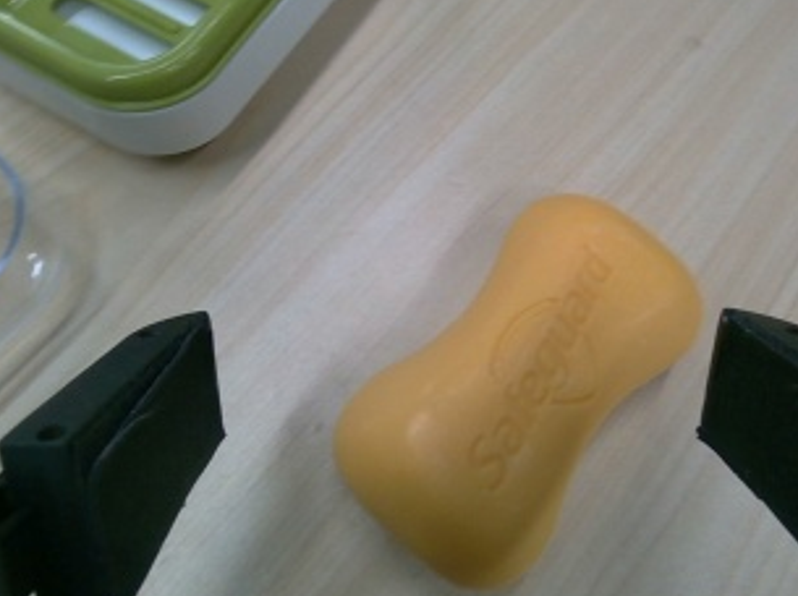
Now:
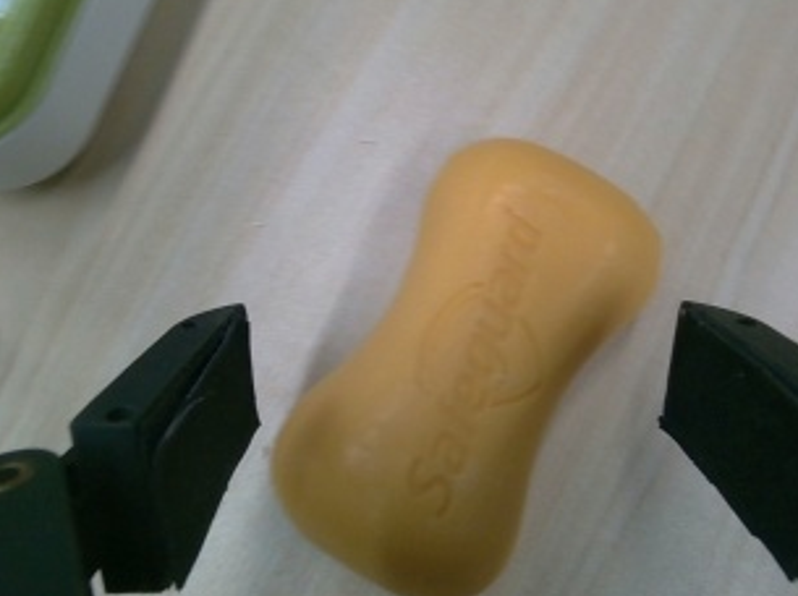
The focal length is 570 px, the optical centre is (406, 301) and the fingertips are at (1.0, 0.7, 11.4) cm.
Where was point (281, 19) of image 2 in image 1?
[400, 74]
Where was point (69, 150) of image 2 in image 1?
[208, 134]
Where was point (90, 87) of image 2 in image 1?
[240, 89]
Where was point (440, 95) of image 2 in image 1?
[524, 159]
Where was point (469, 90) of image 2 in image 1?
[548, 160]
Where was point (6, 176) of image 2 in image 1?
[148, 143]
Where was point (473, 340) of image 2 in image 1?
[543, 344]
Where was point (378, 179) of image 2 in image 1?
[460, 215]
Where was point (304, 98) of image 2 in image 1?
[409, 138]
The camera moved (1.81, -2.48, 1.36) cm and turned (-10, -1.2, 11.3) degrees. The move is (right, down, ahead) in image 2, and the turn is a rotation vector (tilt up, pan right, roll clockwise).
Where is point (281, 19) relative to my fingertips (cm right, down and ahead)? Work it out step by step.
In image 1: (400, 74)
Lens distortion: small
Corrected for the turn = (400, 74) rotated by (10, 1.2, -11.3) degrees = (353, -45)
Shift in x = 353 - 281 = 72 px
Pixels from centre = 353 - 406 = -53 px
Depth = (focal length · move right - pixels from centre · move ahead) / shift = (570 · 1.81 - (-53) · 1.36) / 72 = (1031.7 - (-72.08)) / 72 = 1103.78 / 72 = 15.3 cm
Right of the camera = (x - centre x) · depth / focal length = (281 - 406) · 15.3 / 570 = -3.4 cm
Down from the camera = (y - centre y) · depth / focal length = (19 - 301) · 15.3 / 570 = -7.6 cm
From the fingertips = (right, down, depth) - fingertips = (-3.4, -7.6, 15.3) - (1.0, 0.7, 11.4) = (-4.4, -8.3, 3.9) cm
Between the fingers? no
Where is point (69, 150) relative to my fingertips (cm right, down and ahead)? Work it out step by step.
In image 1: (208, 134)
Lens distortion: small
Corrected for the turn = (208, 134) rotated by (10, 1.2, -11.3) degrees = (169, 66)
Shift in x = 169 - 69 = 100 px
Pixels from centre = 169 - 406 = -237 px
Depth = (focal length · move right - pixels from centre · move ahead) / shift = (570 · 1.81 - (-237) · 1.36) / 100 = (1031.7 - (-322.32)) / 100 = 1354.02 / 100 = 13.5 cm
Right of the camera = (x - centre x) · depth / focal length = (69 - 406) · 13.5 / 570 = -8.0 cm
Down from the camera = (y - centre y) · depth / focal length = (150 - 301) · 13.5 / 570 = -3.6 cm
From the fingertips = (right, down, depth) - fingertips = (-8.0, -3.6, 13.5) - (1.0, 0.7, 11.4) = (-9.0, -4.3, 2.1) cm
Between the fingers? no
